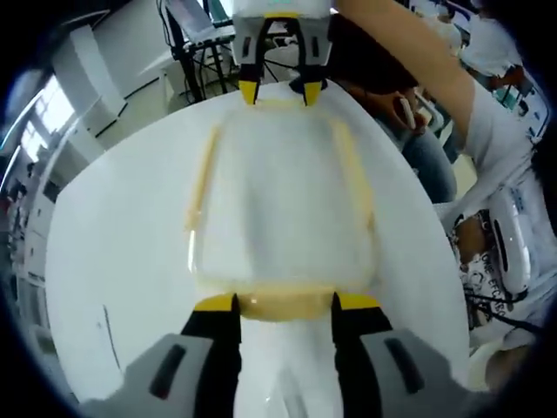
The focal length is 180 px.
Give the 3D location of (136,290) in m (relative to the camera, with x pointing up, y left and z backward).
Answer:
(-0.119, 0.214, -0.182)

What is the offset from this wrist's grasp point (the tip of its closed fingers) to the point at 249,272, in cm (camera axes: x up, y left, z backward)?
(-2.0, 3.5, -6.9)

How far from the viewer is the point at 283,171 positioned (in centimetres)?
25.0

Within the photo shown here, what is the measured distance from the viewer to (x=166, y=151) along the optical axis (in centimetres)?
29.7

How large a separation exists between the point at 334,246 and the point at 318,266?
3.1 centimetres

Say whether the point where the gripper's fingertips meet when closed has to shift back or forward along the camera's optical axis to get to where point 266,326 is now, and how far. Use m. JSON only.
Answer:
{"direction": "forward", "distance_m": 0.042}

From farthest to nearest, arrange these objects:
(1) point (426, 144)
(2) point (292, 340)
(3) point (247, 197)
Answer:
(1) point (426, 144), (3) point (247, 197), (2) point (292, 340)

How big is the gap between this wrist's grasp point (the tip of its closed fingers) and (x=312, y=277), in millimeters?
75

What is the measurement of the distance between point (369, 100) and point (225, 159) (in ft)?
1.690

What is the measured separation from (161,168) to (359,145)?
346 millimetres

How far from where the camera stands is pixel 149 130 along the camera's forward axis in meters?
0.349

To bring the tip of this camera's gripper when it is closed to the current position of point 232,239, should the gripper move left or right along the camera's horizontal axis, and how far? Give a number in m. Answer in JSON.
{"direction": "left", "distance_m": 0.057}

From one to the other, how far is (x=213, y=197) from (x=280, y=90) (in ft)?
0.972

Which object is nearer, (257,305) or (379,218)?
(257,305)

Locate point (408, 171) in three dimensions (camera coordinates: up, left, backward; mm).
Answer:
(58, -201, -240)

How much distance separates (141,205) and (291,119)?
0.305 metres

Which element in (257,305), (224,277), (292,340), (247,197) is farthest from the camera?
(247,197)

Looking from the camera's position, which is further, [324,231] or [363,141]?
[363,141]

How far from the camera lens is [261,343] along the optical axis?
0.157 meters

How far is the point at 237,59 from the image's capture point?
14.3 centimetres

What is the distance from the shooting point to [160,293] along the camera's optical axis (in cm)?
18.2

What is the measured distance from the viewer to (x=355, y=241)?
200 millimetres

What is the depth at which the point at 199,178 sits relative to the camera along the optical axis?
25.7 centimetres

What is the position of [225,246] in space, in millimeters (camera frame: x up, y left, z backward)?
(-44, 68, -208)

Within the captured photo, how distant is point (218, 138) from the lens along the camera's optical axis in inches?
11.55

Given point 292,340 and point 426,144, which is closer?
point 292,340

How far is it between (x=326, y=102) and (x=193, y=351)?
0.409 meters
